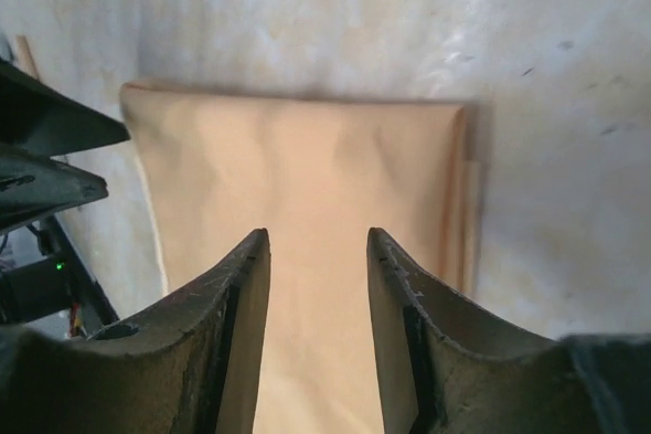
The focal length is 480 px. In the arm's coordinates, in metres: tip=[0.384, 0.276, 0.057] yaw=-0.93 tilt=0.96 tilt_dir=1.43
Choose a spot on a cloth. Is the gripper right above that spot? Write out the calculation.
Cloth: at (316, 171)
Going straight down, the gripper lands at: (396, 209)
Gap right in the picture ≈ -0.044 m
Gap up in the picture ≈ 0.006 m
Picture right, in the arm's axes = (cos(yaw), sin(yaw)) = (cos(-0.93), sin(-0.93)) = (0.598, -0.802)
Picture up, in the arm's axes = (-sin(yaw), cos(yaw)) = (0.802, 0.598)
Move = gap right · picture right + gap up · picture up = -0.044 · (0.598, -0.802) + 0.006 · (0.802, 0.598) = (-0.021, 0.039) m
Goal = tip + move = (0.384, 0.276) + (-0.021, 0.039) = (0.363, 0.315) m
Length of the move = √((-0.021)² + 0.039²) = 0.044 m
Lined up (within 0.02 m)? 0.044 ≥ 0.02, so no
